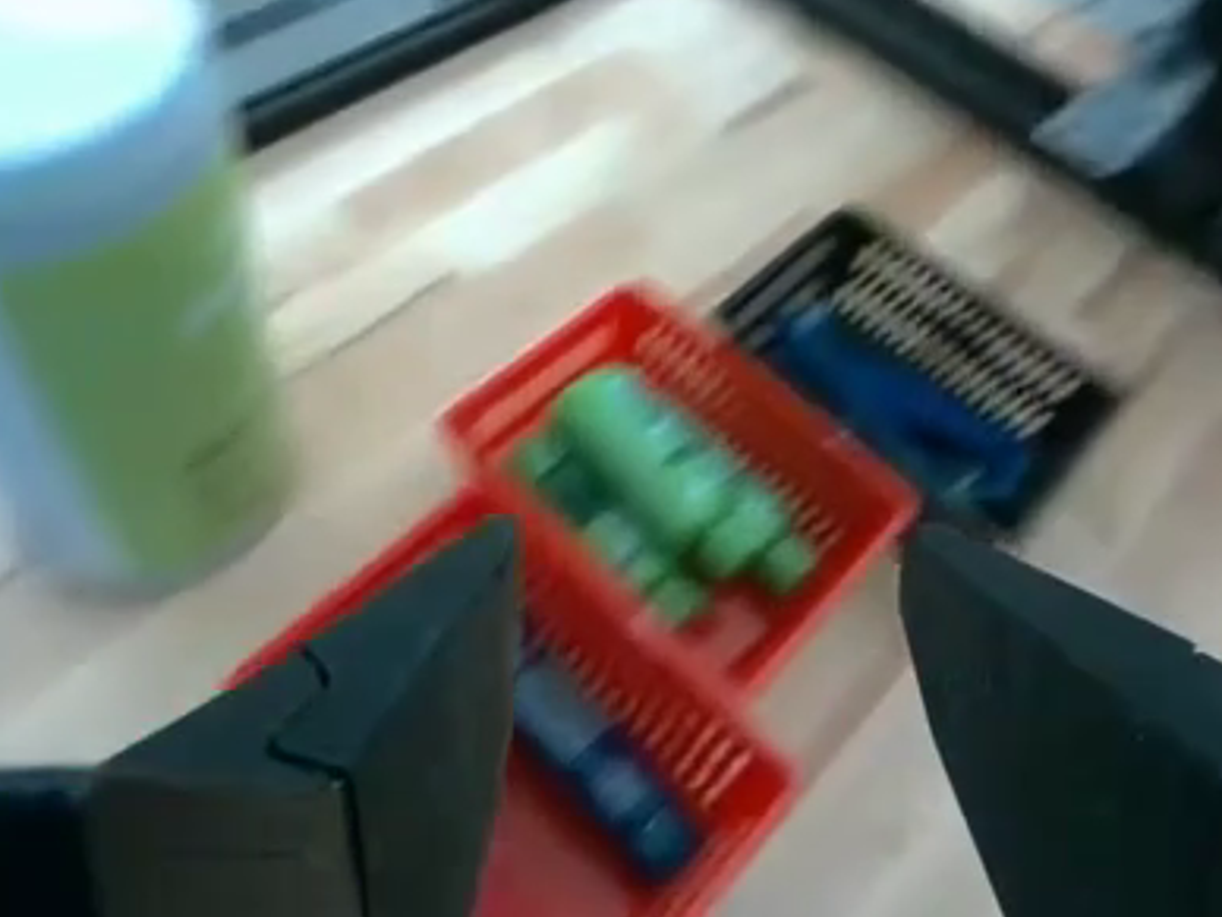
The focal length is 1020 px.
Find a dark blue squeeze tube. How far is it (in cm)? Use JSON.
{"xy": [574, 738], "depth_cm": 35.5}
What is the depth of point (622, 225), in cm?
53.7
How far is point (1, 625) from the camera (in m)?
0.37
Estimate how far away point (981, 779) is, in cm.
8.8
